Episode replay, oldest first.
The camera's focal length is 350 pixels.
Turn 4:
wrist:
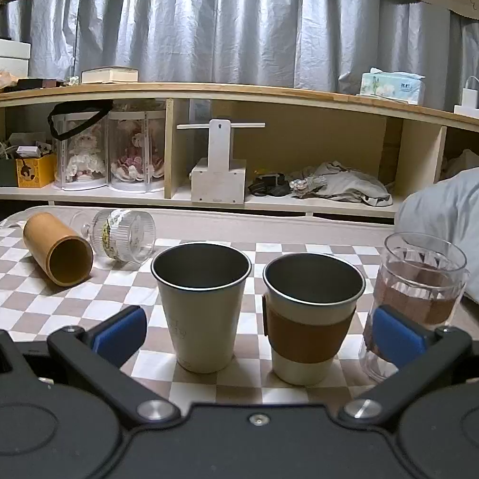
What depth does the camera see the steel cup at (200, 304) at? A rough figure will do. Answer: Somewhere near 10 in.
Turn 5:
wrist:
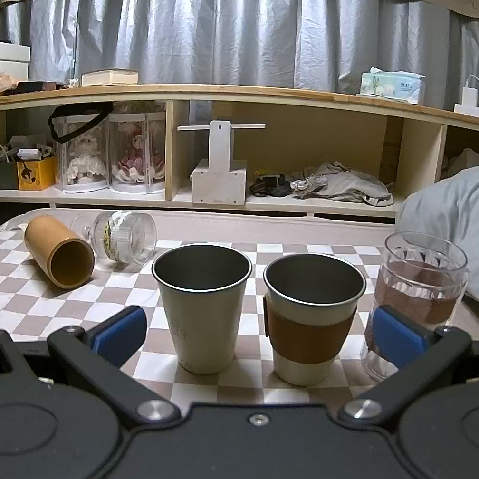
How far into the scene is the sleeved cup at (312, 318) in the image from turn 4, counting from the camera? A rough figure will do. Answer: 10 in, roughly.
